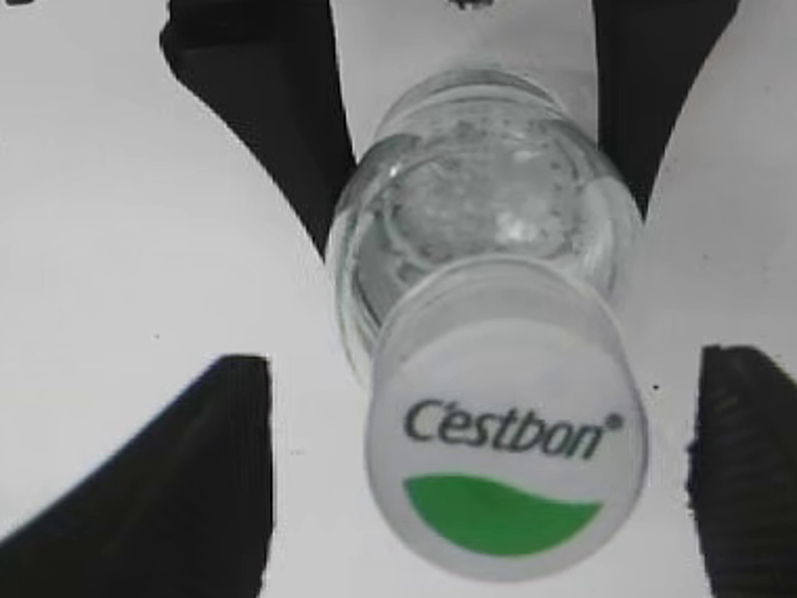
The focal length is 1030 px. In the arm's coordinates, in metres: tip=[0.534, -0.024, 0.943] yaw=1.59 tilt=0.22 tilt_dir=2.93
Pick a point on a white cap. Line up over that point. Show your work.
White cap: at (502, 452)
Going straight down, the gripper lands at: (490, 429)
Error right in the picture ≈ 0.001 m
Error up in the picture ≈ 0.001 m
Picture right, in the arm's axes = (cos(yaw), sin(yaw)) = (cos(1.59), sin(1.59)) = (-0.019, 1.000)
Picture up, in the arm's axes = (-sin(yaw), cos(yaw)) = (-1.000, -0.019)
Move = error right × picture right + error up × picture up = 0.001 × (-0.019, 1.000) + 0.001 × (-1.000, -0.019) = (-0.001, 0.001) m
Target = tip + move = (0.534, -0.024) + (-0.001, 0.001) = (0.533, -0.023) m
Distance to move = √((-0.001)² + 0.001²) = 0.001 m
Lined up before the move (within 0.02 m)? 0.001 < 0.02, so yes
